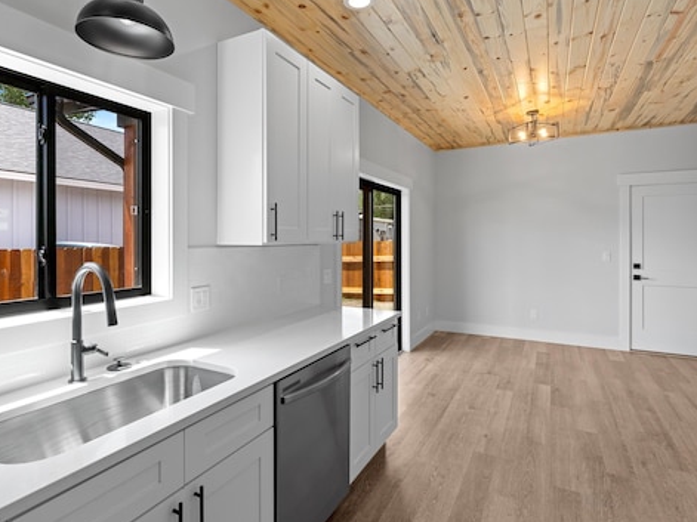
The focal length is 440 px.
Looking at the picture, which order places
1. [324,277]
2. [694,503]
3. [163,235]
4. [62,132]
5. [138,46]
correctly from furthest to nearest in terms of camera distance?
[324,277] → [694,503] → [163,235] → [62,132] → [138,46]

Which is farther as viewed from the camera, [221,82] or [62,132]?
[221,82]

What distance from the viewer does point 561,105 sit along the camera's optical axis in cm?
429

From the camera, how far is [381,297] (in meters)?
5.04

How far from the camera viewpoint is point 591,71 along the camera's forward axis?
11.3 feet

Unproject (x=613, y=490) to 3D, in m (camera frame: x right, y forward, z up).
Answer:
(1.44, 2.51, -1.25)

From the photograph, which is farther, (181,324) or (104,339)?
(181,324)

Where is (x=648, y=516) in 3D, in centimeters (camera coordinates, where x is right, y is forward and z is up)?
(149, 229, -126)

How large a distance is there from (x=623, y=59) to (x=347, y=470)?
3.38 meters

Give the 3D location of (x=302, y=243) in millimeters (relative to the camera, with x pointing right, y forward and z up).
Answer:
(-266, 2488, 105)

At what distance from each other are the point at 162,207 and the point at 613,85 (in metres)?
3.77

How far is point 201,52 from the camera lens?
2.17 metres

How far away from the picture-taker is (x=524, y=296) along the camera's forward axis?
5853 millimetres

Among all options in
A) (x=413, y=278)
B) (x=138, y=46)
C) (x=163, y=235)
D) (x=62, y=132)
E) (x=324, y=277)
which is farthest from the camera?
(x=413, y=278)

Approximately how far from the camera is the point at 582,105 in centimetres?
430

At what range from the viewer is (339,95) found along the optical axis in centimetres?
276

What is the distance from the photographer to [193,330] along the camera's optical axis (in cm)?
215

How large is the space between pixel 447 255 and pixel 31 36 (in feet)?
17.9

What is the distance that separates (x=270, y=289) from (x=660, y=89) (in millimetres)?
3802

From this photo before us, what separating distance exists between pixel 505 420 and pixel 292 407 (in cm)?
224

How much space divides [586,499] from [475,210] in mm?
4165

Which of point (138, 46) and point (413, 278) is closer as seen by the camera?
point (138, 46)

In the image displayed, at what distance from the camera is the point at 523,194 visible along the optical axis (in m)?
5.80
